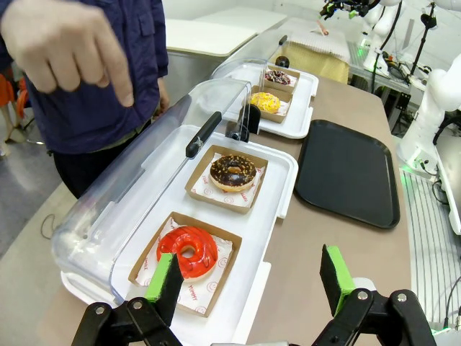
- the chocolate donut seen at <233, 172> width: 9 centimetres
- shallower of the chocolate donut seen at <233, 172> and the cardboard holder seen at <181, 219>: The cardboard holder
